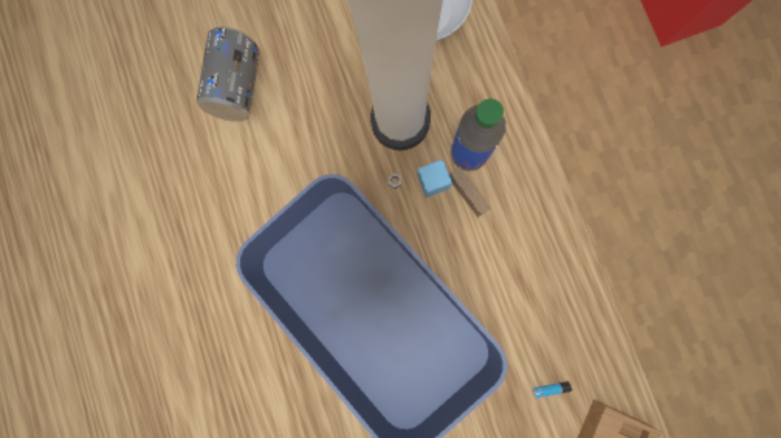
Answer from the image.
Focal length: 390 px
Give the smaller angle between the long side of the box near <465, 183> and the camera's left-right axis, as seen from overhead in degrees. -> 55 deg
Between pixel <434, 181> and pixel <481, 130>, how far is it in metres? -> 0.103m
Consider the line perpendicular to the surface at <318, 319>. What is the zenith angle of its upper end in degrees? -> 0 deg
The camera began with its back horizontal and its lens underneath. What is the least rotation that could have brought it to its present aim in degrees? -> 10 deg
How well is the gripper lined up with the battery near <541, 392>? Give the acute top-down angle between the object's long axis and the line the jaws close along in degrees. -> 12 deg
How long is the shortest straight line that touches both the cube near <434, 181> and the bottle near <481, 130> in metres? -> 0.019m
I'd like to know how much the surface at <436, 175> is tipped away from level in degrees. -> 0 deg
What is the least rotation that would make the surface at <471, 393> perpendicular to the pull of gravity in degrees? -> 89 deg
